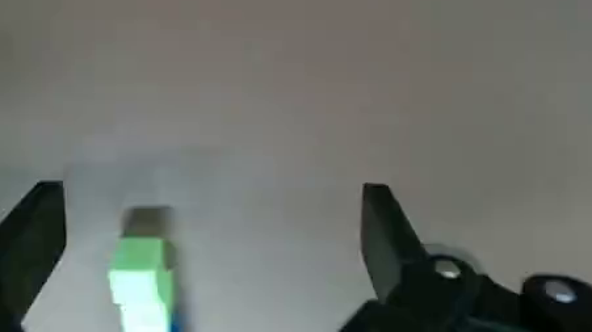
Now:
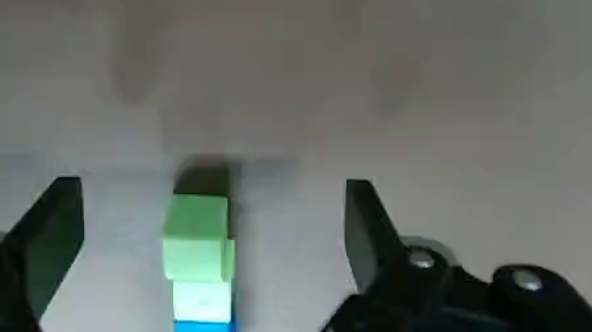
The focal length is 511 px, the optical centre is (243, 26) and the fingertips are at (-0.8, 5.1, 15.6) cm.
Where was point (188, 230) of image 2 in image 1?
[131, 263]
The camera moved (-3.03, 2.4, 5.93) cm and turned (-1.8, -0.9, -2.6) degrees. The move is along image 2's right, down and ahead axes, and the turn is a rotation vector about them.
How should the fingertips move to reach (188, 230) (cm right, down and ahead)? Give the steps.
Match in image 1: (131, 263)
Lens distortion: small
With the camera's turn undone = (131, 263) rotated by (1.8, 0.9, 2.6) degrees = (131, 238)
Disparity in x = 131 - 188 = -57 px
Pixels from centre = 131 - 243 = -112 px
Depth = (focal length * move right - pixels from centre * move ahead) / disparity = (511 * (-3.03) - (-112) * 5.93) / (-57) = (-1548.33 - (-664.16)) / (-57) = -884.17 / (-57) = 15.5 cm
Right of the camera = (x - centre x) * depth / focal length = (188 - 243) * 15.5 / 511 = -1.7 cm
Down from the camera = (y - centre y) * depth / focal length = (230 - 26) * 15.5 / 511 = 6.2 cm
Offset = (right, down, depth) - fingertips = (-1.7, 6.2, 15.5) - (-0.8, 5.1, 15.6) = (-0.9, 1.1, -0.1) cm
Between the fingers? maybe
